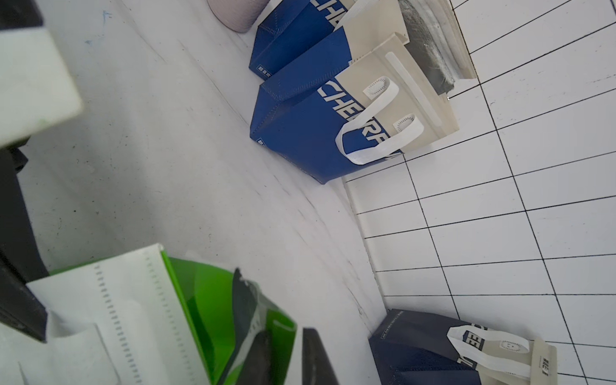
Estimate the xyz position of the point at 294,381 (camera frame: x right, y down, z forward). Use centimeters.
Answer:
(-2.2, 26.7, 43.9)

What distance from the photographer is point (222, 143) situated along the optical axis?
0.440 metres

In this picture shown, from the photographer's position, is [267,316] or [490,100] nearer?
[267,316]

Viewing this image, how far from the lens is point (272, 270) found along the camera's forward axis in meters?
0.455

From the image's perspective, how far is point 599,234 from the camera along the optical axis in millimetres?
464

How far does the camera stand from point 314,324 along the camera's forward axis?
0.496 m

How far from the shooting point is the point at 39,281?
113mm

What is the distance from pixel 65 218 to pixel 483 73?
633 mm

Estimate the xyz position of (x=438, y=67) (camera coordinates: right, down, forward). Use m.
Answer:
(0.191, -0.173, 0.431)

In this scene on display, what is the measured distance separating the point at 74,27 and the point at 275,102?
0.274 meters

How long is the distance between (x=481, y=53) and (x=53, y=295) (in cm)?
61.6

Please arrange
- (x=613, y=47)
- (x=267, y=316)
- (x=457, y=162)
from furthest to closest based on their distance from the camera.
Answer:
(x=457, y=162), (x=613, y=47), (x=267, y=316)

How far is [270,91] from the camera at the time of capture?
49.0cm

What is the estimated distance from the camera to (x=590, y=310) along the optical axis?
0.489 meters

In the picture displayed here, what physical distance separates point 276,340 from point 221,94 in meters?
0.441

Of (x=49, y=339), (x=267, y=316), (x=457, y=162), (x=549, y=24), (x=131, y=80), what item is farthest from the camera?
(x=457, y=162)

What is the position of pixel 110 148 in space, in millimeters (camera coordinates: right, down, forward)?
(-236, -49, 321)

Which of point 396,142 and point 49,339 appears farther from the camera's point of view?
point 396,142

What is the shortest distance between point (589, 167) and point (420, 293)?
1.169ft

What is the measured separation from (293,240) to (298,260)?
33 mm

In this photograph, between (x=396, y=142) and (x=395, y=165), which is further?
(x=395, y=165)

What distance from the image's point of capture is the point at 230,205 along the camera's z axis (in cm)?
42.5

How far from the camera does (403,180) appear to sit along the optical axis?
0.623 meters
